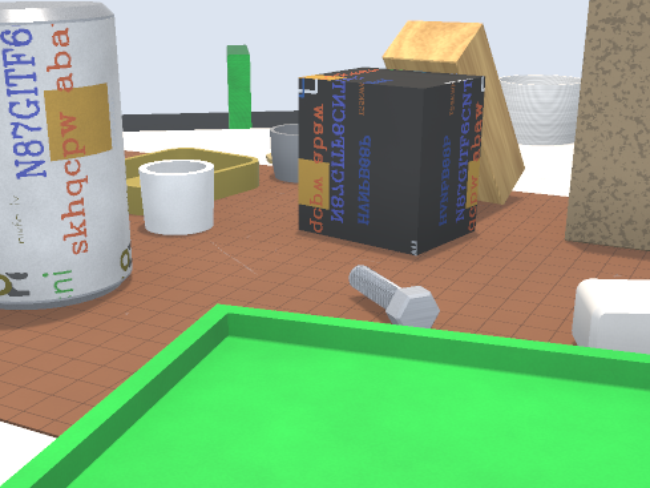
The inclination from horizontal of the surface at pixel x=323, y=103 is 90°.
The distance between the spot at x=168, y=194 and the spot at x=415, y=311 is 6.5 inches.
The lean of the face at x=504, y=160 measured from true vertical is 0°.
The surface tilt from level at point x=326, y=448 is 0°.
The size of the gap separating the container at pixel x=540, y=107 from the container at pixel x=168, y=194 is 11.1 inches.
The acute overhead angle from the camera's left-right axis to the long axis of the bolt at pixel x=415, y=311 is 65°.
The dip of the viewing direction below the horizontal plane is 17°.
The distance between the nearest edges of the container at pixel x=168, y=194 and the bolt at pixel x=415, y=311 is 4.5 inches.
